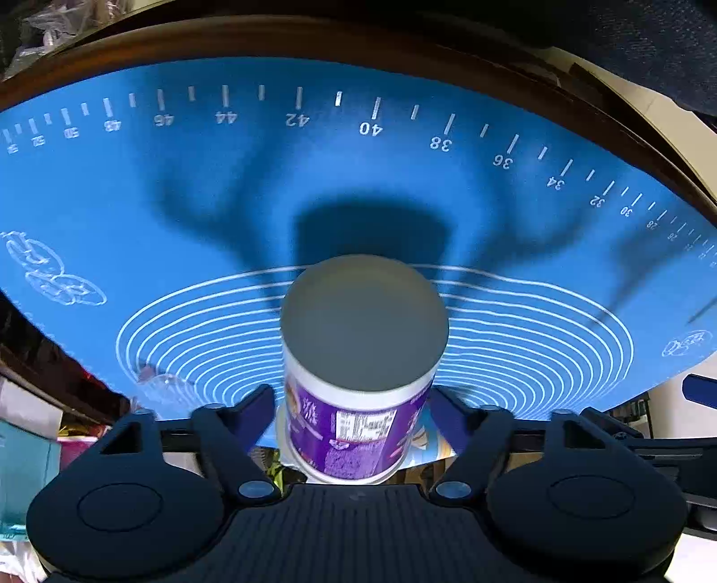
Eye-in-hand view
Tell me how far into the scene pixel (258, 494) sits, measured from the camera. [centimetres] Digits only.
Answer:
6
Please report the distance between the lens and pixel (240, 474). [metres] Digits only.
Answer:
0.06
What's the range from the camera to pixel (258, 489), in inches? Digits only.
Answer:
2
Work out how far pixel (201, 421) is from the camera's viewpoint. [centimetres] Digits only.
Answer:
8
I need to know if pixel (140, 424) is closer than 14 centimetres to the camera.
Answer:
Yes
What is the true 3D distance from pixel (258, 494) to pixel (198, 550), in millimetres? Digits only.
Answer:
19
